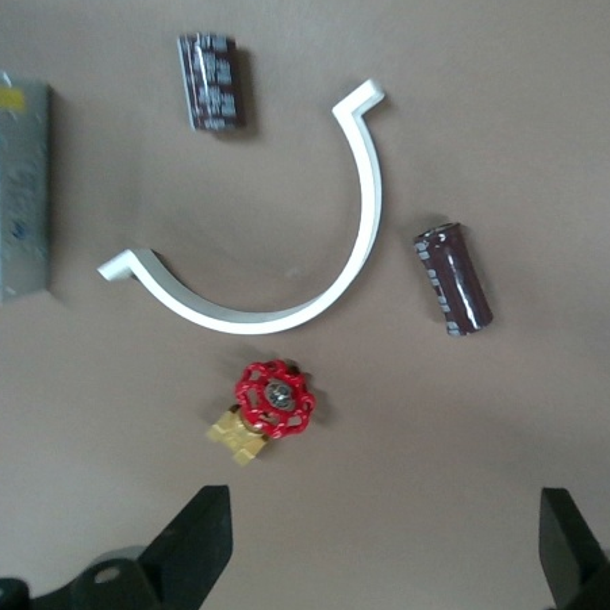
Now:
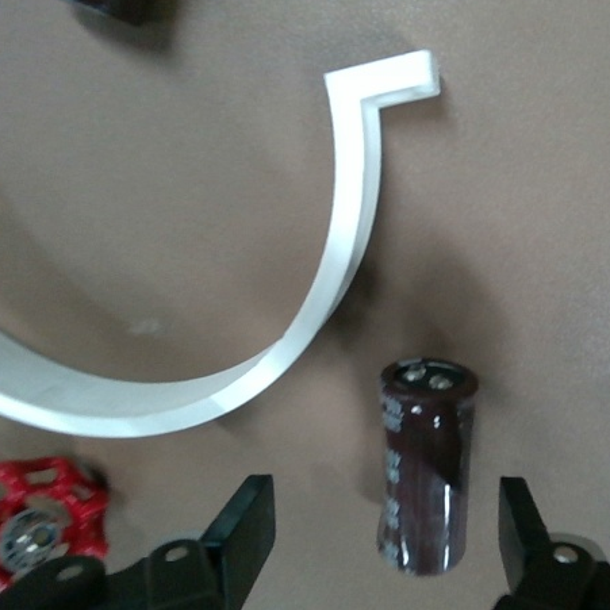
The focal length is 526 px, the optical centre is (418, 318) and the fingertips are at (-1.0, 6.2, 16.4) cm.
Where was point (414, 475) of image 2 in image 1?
[444, 277]
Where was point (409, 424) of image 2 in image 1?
[431, 253]
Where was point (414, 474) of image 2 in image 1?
[444, 276]
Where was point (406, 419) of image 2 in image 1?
[429, 247]
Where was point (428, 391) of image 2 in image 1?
[435, 235]
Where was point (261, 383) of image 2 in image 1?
[354, 269]
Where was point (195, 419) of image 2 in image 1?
[324, 305]
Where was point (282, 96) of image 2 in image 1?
[316, 131]
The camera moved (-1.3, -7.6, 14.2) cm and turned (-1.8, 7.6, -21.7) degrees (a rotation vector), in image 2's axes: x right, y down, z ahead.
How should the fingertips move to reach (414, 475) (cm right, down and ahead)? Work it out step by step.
In image 1: (444, 277)
Lens distortion: small
With the camera's turn undone = (444, 277) rotated by (1.8, -7.6, 21.7) degrees = (392, 260)
Parallax in y = 260 - 475 = -215 px
Pixels from centre = 260 - 318 = -58 px
Depth = (focal length * move down - pixels from centre * move ahead) / parallax = (526 * (-7.6) - (-58) * 14.2) / (-215) = (-3997.6 - (-823.6)) / (-215) = -3174 / (-215) = 14.8 cm
Right of the camera = (x - centre x) * depth / focal length = (414 - 418) * 14.8 / 526 = -0.1 cm
Down from the camera = (y - centre y) * depth / focal length = (475 - 318) * 14.8 / 526 = 4.4 cm
From the fingertips = (right, down, depth) - fingertips = (-0.1, 4.4, 14.8) - (-1.0, 6.2, 16.4) = (0.9, -1.8, -1.6) cm
Would the fingertips close on that exact spot? no
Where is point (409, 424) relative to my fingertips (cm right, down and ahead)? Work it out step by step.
In image 1: (431, 253)
Lens distortion: small
With the camera's turn undone = (431, 253) rotated by (1.8, -7.6, 21.7) degrees = (389, 233)
Parallax in y = 233 - 424 = -191 px
Pixels from centre = 233 - 318 = -85 px
Depth = (focal length * move down - pixels from centre * move ahead) / parallax = (526 * (-7.6) - (-85) * 14.2) / (-191) = (-3997.6 - (-1207)) / (-191) = -2790.6 / (-191) = 14.6 cm
Right of the camera = (x - centre x) * depth / focal length = (409 - 418) * 14.6 / 526 = -0.2 cm
Down from the camera = (y - centre y) * depth / focal length = (424 - 318) * 14.6 / 526 = 2.9 cm
From the fingertips = (right, down, depth) - fingertips = (-0.2, 2.9, 14.6) - (-1.0, 6.2, 16.4) = (0.8, -3.3, -1.8) cm
Would the fingertips close on that exact spot? no
